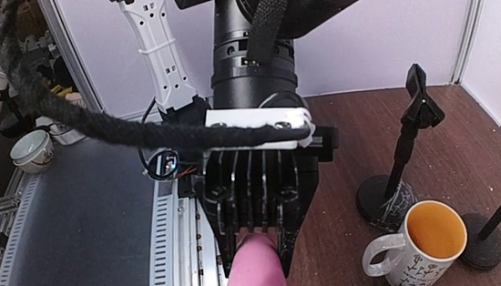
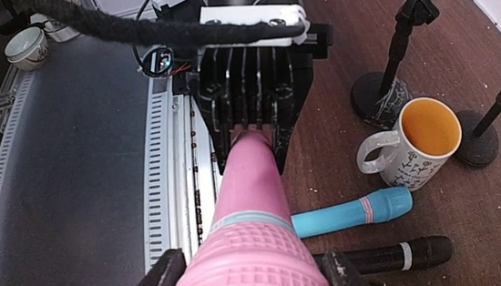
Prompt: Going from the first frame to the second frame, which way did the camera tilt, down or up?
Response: Down.

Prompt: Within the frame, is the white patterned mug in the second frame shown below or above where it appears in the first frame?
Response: Above.

